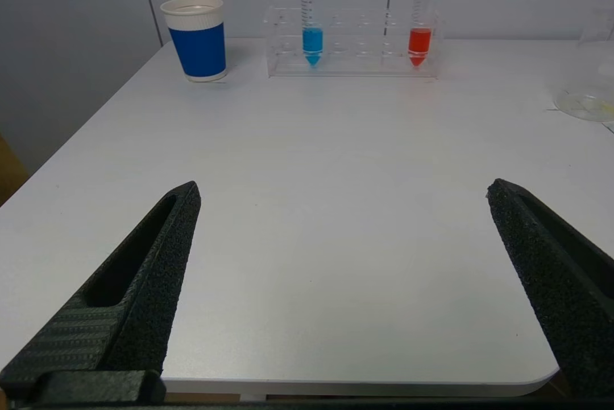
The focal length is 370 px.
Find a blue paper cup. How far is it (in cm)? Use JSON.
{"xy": [195, 50], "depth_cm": 47.3}
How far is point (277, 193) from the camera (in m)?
0.327
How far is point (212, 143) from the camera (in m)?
0.390
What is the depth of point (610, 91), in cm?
42.6
